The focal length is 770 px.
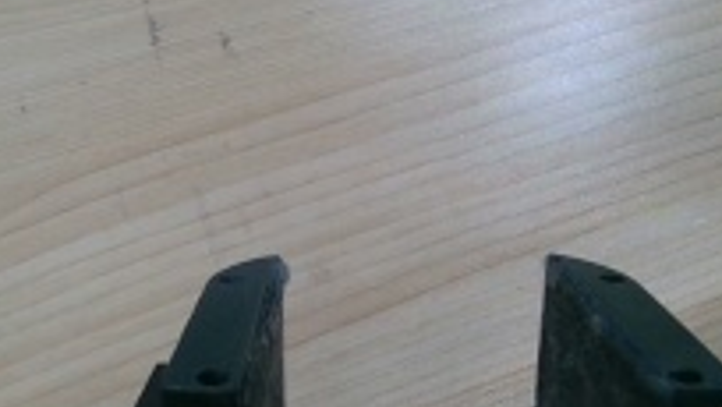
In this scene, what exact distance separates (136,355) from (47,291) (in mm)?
31

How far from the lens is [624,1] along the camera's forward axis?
0.242 m

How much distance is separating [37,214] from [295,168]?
0.221 ft

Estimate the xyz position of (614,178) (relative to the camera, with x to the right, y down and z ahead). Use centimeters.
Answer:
(6.1, -0.6, 18.8)

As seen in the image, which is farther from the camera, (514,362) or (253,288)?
(514,362)

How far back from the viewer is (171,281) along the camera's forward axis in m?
0.175

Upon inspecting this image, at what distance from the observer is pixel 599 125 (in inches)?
7.96

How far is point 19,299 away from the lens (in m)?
0.175

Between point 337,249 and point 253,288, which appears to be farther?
point 337,249

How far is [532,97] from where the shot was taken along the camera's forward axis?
213 mm

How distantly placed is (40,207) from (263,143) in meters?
0.060

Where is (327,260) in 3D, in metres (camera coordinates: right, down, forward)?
(-0.008, 0.013, 0.176)

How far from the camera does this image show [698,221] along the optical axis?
0.579 ft

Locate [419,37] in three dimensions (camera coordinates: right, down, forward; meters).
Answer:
(0.017, -0.049, 0.237)

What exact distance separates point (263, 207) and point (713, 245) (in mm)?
104

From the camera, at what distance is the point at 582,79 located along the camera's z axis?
0.216 meters

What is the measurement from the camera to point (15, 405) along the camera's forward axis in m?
0.154

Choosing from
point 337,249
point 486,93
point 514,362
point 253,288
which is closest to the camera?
point 253,288

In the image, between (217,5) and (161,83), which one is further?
(217,5)

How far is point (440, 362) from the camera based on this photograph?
0.506 ft

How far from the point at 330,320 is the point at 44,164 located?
9.8 cm

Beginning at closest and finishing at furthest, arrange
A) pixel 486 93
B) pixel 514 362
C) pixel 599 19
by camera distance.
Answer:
pixel 514 362, pixel 486 93, pixel 599 19

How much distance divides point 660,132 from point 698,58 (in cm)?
3.5
